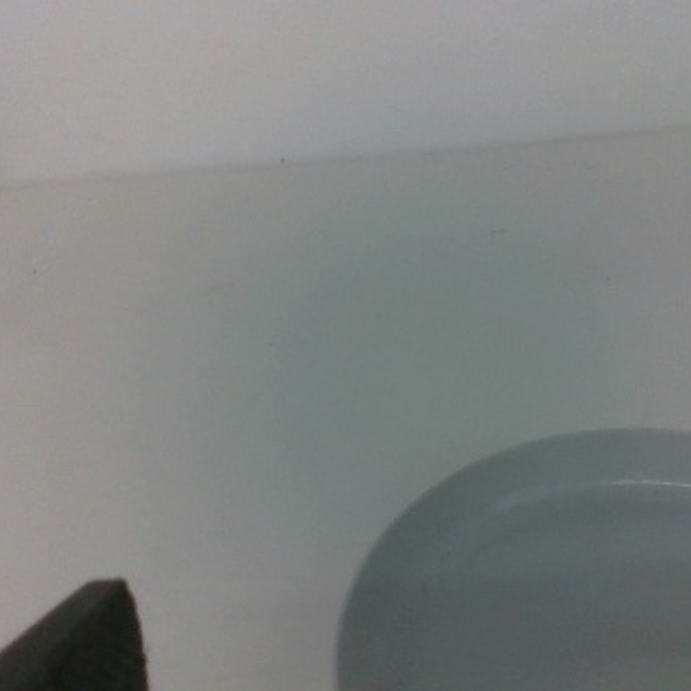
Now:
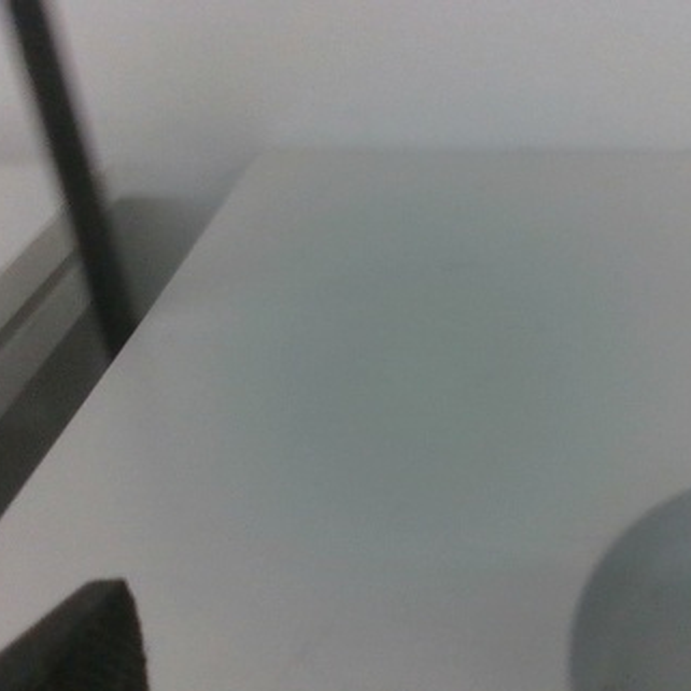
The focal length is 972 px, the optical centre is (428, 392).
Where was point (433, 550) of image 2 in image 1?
[204, 580]
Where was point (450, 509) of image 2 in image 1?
[220, 535]
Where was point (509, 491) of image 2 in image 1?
[278, 508]
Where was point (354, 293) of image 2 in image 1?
[108, 326]
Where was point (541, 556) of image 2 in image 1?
[314, 567]
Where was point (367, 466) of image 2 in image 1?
[131, 504]
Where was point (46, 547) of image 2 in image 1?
out of view
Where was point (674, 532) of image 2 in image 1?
[436, 523]
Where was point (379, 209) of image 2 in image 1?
[132, 236]
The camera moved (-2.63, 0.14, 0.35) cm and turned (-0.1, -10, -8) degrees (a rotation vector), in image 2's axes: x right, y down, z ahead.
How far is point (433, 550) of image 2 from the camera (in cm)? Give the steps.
Same point in image 1: (204, 580)
Lens distortion: small
Without the rotation = (204, 580) rotated by (0.1, 10, 8) degrees = (354, 553)
Shift in x = 354 - 433 = -79 px
Pixels from centre = 354 - 428 = -74 px
Depth = (focal length * move right - pixels from centre * move ahead) / shift = (972 * (-2.63) - (-74) * 0.35) / (-79) = (-2556.36 - (-25.9)) / (-79) = -2530.46 / (-79) = 32.0 cm
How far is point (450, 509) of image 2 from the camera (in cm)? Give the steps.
Same point in image 1: (220, 535)
Lens distortion: small
Without the rotation = (220, 535) rotated by (0.1, 10, 8) degrees = (375, 512)
Shift in x = 375 - 450 = -75 px
Pixels from centre = 375 - 428 = -53 px
Depth = (focal length * move right - pixels from centre * move ahead) / shift = (972 * (-2.63) - (-53) * 0.35) / (-75) = (-2556.36 - (-18.55)) / (-75) = -2537.81 / (-75) = 33.8 cm
